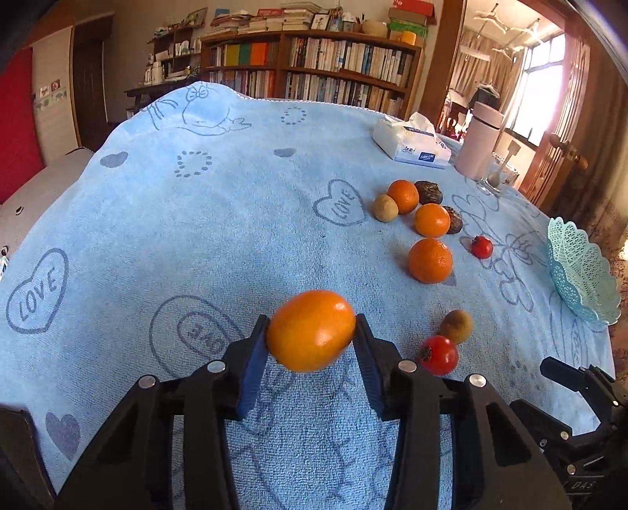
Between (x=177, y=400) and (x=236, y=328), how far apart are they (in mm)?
85

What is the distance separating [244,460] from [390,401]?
0.087m

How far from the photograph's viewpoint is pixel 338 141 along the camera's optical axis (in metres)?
0.366

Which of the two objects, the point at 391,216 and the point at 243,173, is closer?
the point at 391,216

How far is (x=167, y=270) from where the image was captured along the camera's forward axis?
0.531 feet

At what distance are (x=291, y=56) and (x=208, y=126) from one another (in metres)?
1.342

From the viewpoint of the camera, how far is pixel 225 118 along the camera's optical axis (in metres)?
0.361

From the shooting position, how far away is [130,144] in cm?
20.8

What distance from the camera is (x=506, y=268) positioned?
22.7 centimetres

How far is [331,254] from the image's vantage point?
0.200 meters

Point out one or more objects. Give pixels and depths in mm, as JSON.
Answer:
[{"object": "oval orange fruit", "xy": [312, 332], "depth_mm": 97}]

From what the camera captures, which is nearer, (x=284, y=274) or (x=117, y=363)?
(x=117, y=363)

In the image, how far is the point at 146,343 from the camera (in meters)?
0.121

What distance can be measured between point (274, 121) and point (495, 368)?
483 millimetres

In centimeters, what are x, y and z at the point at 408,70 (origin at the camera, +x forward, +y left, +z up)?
(91.0, -50.7, 99.4)

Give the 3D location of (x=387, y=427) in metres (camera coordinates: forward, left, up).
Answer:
(0.112, -0.044, -0.099)

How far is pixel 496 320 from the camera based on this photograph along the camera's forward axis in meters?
0.176

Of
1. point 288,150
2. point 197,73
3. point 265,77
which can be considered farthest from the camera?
point 197,73
